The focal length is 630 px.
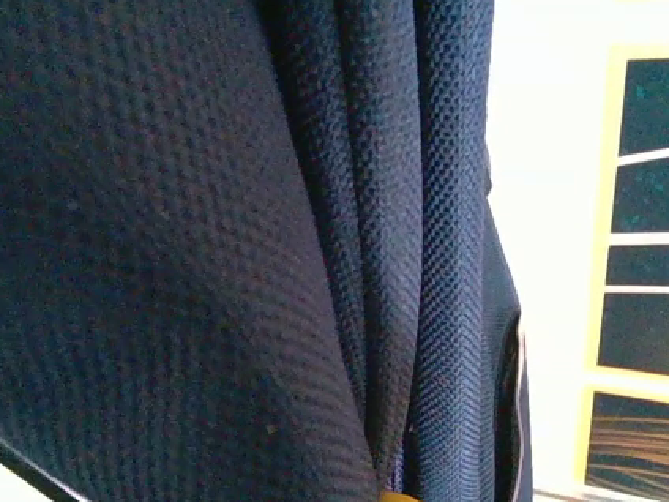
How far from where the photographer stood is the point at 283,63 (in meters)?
0.074

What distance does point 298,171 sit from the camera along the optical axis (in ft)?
0.232

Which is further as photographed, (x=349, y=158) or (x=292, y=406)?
(x=349, y=158)

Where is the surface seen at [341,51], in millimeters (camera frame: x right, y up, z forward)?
(1, 24, 77)

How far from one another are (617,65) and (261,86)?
1.201ft

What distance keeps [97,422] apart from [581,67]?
0.388m

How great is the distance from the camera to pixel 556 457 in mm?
720

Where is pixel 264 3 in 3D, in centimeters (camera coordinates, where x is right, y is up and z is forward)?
(-0.8, 2.8, 7.3)

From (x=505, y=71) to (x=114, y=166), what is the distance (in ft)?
1.250

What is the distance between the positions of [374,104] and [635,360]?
55.8cm

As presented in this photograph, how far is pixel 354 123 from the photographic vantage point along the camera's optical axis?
0.079 meters

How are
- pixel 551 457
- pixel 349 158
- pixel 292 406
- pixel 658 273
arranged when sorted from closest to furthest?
1. pixel 292 406
2. pixel 349 158
3. pixel 658 273
4. pixel 551 457

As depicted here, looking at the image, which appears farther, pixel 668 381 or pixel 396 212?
pixel 668 381

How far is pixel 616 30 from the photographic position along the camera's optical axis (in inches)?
14.26

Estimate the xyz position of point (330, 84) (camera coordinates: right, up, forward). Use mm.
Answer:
(-1, 20, 76)

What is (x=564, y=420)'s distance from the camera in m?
0.660

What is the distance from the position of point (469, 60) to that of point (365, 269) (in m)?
0.032

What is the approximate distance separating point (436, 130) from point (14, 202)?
2.34 inches

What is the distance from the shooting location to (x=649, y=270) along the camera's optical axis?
0.477 metres

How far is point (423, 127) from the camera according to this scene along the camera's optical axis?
0.298 ft

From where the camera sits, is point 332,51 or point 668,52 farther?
point 668,52

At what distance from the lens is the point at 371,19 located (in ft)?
0.249

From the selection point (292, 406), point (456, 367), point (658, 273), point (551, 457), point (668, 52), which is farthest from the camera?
point (551, 457)
